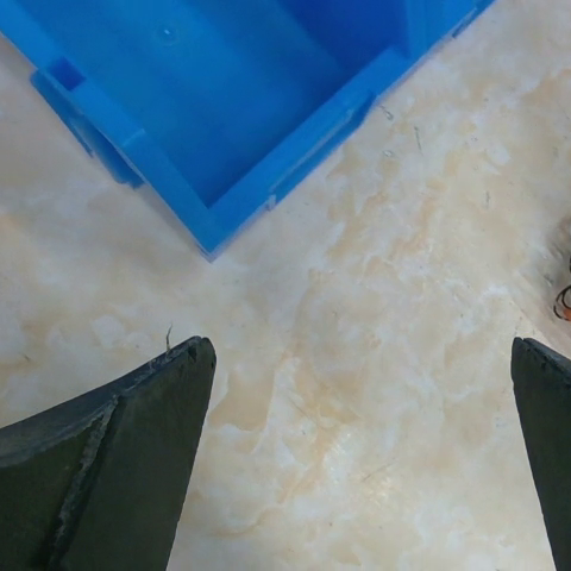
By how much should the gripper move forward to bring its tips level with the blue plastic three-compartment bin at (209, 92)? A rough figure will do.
About 19 centimeters along the axis.
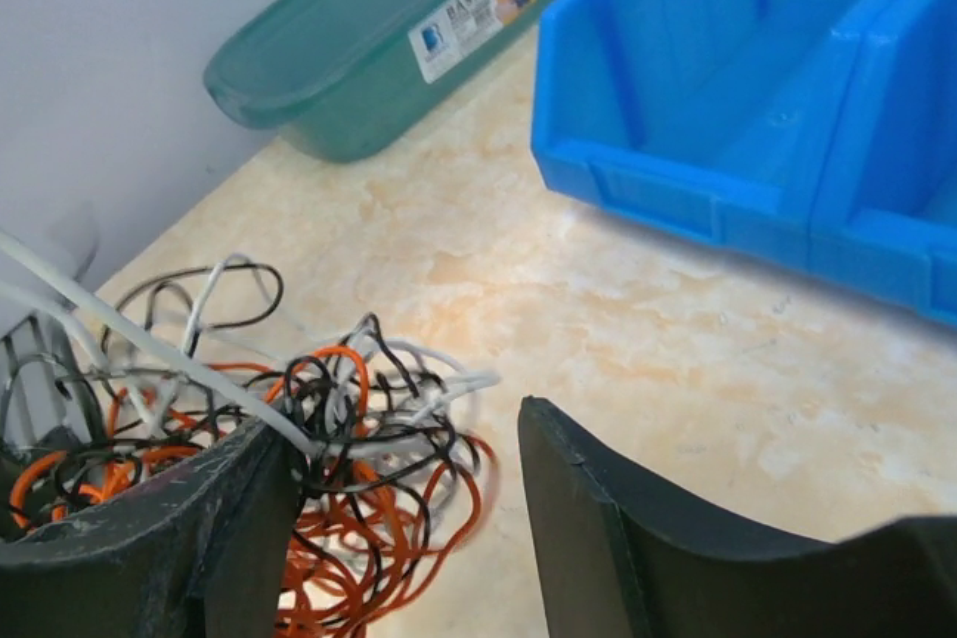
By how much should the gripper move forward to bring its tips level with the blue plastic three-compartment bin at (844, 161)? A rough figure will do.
About 11 centimeters along the axis.
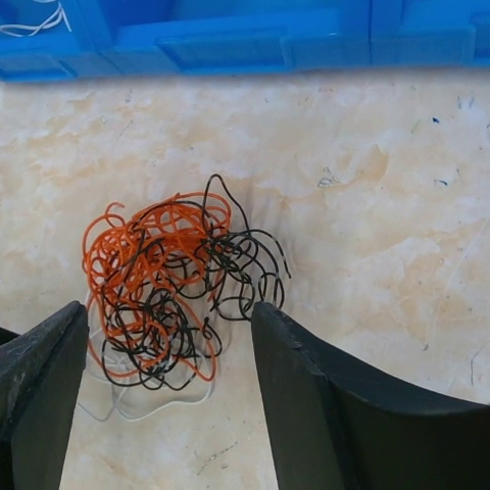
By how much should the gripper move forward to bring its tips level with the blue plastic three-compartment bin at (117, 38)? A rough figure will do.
About 18 centimeters along the axis.
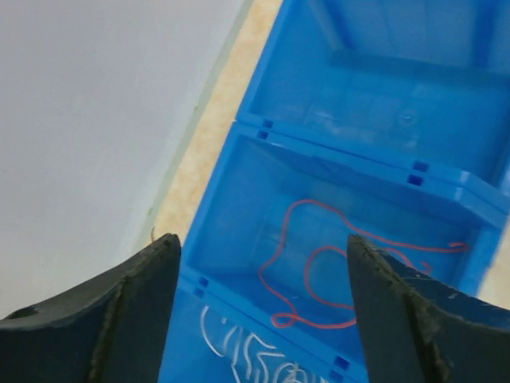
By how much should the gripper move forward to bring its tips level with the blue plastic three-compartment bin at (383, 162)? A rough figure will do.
About 12 centimeters along the axis.
